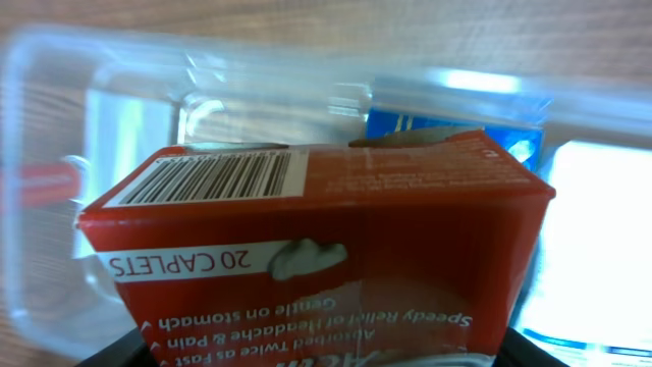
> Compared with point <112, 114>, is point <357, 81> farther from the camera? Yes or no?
no
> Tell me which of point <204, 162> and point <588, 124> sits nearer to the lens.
point <204, 162>
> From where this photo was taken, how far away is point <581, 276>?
0.143m
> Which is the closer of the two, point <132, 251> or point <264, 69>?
point <132, 251>
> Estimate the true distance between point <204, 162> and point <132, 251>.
0.020m
